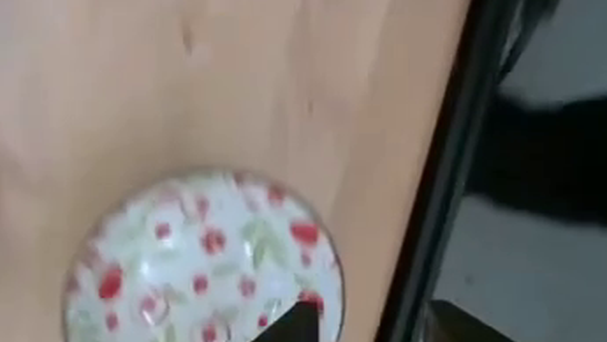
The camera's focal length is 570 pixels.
the patterned bowl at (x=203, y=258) approach depth from the jaw tips - 16 cm
gripper lateral delta to the patterned bowl - 6 cm to the left
